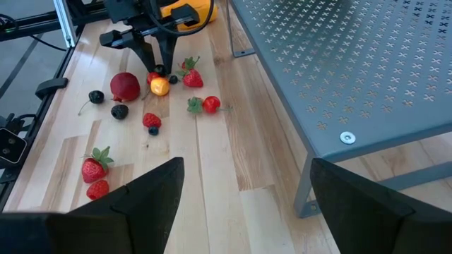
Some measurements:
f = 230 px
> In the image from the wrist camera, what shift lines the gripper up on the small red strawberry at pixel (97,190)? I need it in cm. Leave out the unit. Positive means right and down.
-17.3, 11.9
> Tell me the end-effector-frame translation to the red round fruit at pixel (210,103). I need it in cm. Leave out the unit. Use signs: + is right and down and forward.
-3.6, 3.2, 24.4
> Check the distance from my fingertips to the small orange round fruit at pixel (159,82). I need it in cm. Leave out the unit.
31.6
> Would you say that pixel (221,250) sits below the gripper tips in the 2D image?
yes
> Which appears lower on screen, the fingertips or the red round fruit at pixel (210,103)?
the fingertips
